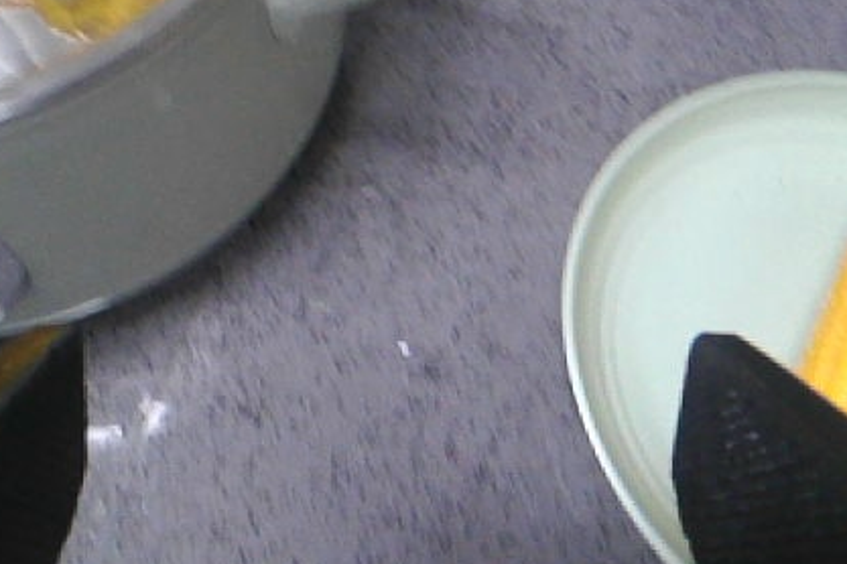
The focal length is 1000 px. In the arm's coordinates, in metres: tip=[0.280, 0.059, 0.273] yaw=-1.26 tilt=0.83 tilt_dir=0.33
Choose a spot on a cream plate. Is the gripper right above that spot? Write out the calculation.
Cream plate: at (720, 216)
Spot straight below the gripper: (386, 560)
Error right in the picture ≈ 0.117 m
Error up in the picture ≈ 0.115 m
Picture right, in the arm's axes = (cos(yaw), sin(yaw)) = (cos(-1.26), sin(-1.26)) = (0.306, -0.952)
Picture up, in the arm's axes = (-sin(yaw), cos(yaw)) = (0.952, 0.306)
Move = error right × picture right + error up × picture up = 0.117 × (0.306, -0.952) + 0.115 × (0.952, 0.306) = (0.145, -0.076) m
New position = tip + move = (0.280, 0.059) + (0.145, -0.076) = (0.425, -0.017) m
Distance to move = √(0.145² + (-0.076)²) = 0.164 m
Lined up (within 0.02 m)? 0.164 ≥ 0.02, so no
